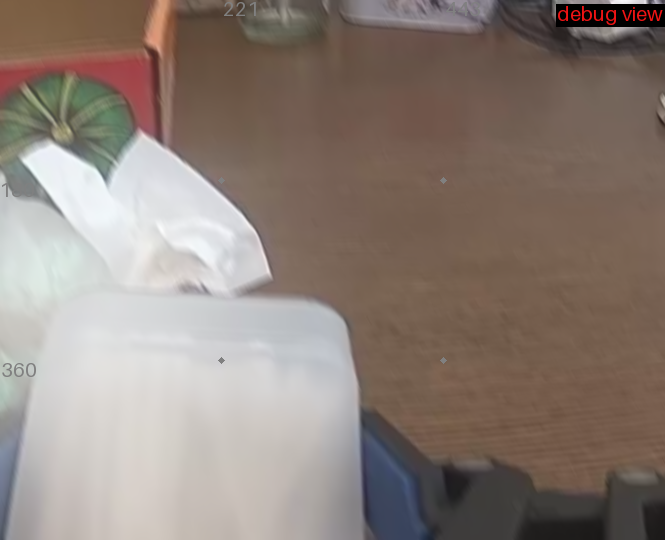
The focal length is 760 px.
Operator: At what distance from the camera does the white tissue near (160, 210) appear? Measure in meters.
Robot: 0.223
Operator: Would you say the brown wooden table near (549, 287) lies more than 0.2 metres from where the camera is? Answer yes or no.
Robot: yes
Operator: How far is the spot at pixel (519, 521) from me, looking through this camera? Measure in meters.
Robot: 0.085
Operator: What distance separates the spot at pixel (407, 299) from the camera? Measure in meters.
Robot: 0.266
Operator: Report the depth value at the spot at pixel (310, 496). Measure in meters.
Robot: 0.114
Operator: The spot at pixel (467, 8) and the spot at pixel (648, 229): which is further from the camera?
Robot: spot at pixel (467, 8)
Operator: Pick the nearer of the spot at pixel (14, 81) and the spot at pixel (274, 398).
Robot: spot at pixel (274, 398)
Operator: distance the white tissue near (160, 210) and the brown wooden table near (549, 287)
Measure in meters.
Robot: 0.145
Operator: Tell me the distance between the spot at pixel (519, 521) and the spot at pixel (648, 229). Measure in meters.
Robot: 0.262
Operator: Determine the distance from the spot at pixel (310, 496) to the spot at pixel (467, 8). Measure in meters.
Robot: 0.467
